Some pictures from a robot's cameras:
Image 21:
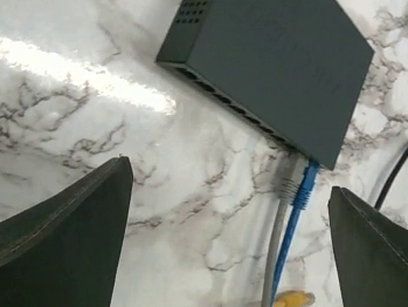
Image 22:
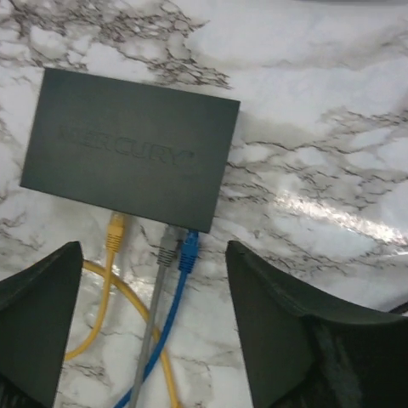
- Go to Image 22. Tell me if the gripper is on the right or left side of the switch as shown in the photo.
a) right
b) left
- a
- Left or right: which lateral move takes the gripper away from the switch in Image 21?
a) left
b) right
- a
